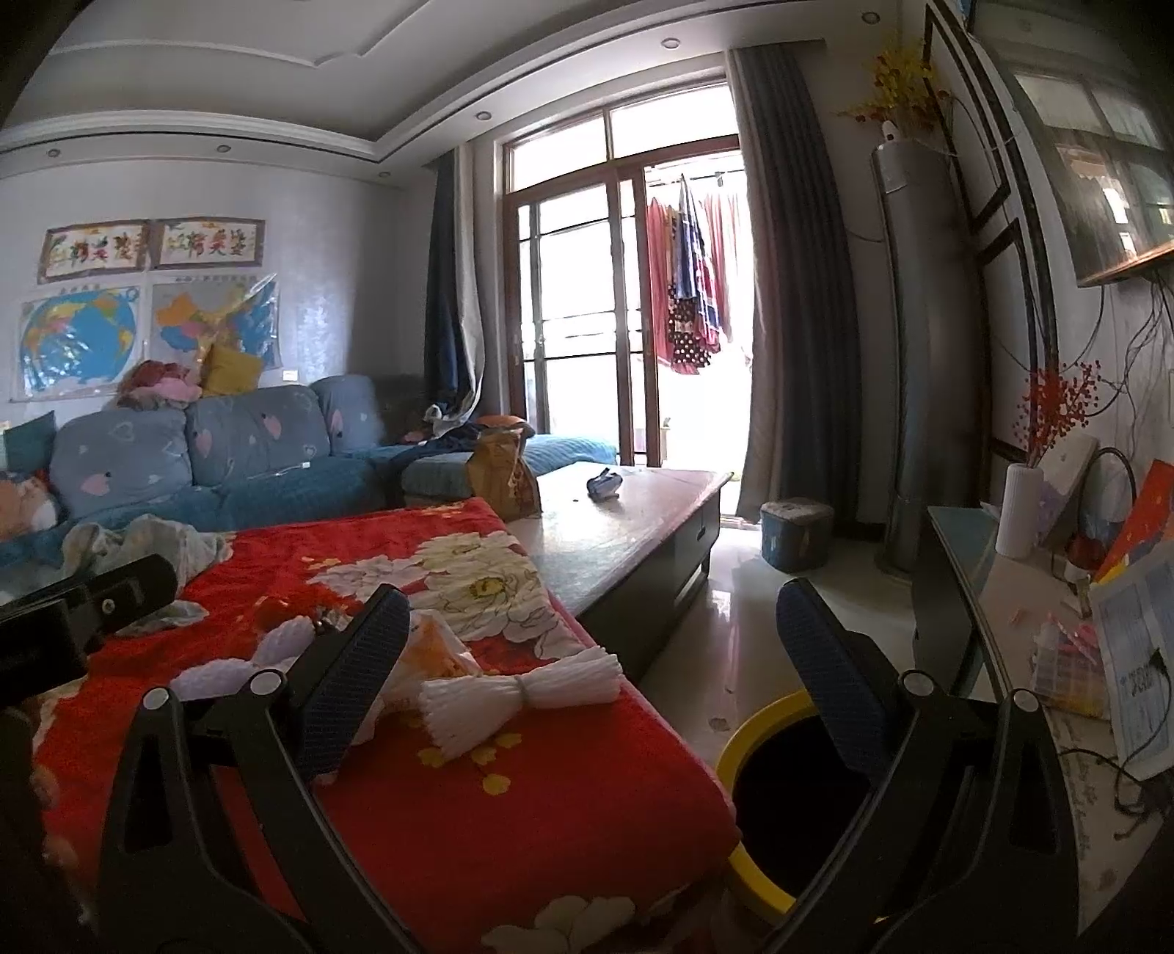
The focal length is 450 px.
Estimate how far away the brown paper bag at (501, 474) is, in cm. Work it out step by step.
True size: about 17.7 cm
Edges: (470, 485), (529, 466)
Size in the image = sqrt((529 - 470)^2 + (485 - 466)^2) = 62 px
Distance = focal length * true size / size in the image = 450 * 17.7 / 62 = 128.5 cm
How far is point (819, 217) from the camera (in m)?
1.666
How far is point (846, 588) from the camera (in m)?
1.516
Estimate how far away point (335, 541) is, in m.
0.653
